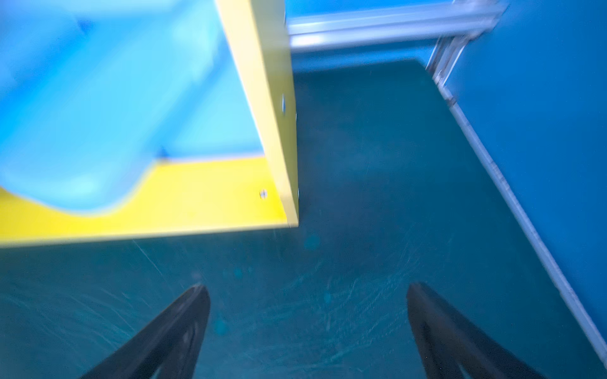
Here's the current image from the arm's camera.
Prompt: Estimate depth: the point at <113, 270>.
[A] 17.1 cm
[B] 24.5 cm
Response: [B]

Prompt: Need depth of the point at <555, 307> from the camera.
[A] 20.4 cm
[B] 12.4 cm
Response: [A]

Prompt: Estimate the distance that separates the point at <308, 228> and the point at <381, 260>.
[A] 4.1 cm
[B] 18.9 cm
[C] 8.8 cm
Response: [C]

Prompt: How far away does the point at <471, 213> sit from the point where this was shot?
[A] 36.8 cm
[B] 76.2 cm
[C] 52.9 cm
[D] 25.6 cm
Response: [D]

